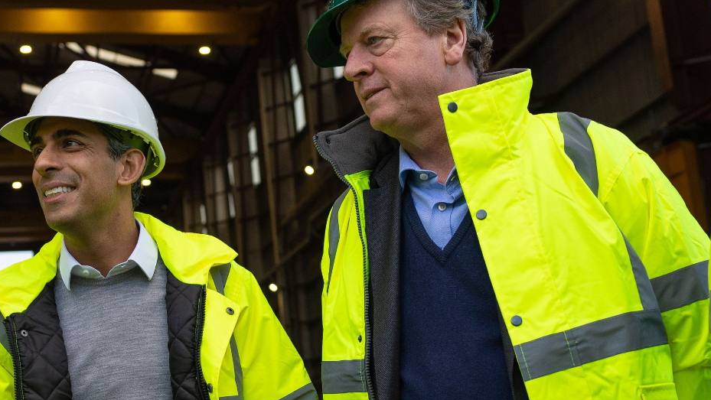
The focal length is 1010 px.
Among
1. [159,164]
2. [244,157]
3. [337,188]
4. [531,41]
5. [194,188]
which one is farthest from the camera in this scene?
[194,188]

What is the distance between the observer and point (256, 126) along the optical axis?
19.8 m

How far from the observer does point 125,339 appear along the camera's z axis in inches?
104

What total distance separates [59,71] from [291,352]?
69.9ft

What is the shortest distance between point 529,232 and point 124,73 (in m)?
21.3

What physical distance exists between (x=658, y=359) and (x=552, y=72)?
9225 mm

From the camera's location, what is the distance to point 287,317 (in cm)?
1798

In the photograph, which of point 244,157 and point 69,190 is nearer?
point 69,190

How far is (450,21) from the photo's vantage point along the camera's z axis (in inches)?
96.8

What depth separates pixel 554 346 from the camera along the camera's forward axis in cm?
200

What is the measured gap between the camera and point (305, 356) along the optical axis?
17.5 metres

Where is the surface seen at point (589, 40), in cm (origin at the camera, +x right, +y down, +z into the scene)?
(235, -159, 1036)

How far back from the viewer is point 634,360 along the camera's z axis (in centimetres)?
204

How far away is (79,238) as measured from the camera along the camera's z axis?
2.81 meters

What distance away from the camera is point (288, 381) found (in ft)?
9.07

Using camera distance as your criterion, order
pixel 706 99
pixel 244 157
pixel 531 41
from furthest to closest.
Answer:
pixel 244 157, pixel 531 41, pixel 706 99

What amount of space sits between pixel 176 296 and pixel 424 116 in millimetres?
837

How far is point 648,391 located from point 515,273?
1.18ft

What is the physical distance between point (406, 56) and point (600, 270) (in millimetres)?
684

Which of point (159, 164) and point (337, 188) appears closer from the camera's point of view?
point (159, 164)

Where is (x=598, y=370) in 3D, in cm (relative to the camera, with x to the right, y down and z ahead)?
(48, 34, 200)

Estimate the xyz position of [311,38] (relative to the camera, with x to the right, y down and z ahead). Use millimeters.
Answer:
(-116, -417, 2663)
